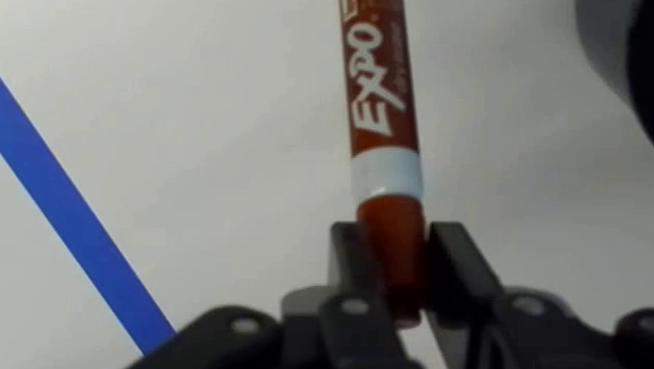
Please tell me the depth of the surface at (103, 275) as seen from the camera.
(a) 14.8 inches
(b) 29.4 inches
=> (a)
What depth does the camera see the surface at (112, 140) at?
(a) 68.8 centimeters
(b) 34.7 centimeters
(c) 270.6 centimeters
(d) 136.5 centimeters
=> (b)
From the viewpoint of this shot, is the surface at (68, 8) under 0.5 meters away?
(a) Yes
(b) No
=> (a)
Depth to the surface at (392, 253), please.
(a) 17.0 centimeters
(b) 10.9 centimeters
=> (a)
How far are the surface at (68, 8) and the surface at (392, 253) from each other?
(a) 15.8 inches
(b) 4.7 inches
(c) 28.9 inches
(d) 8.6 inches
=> (d)
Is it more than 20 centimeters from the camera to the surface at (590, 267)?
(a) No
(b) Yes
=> (b)
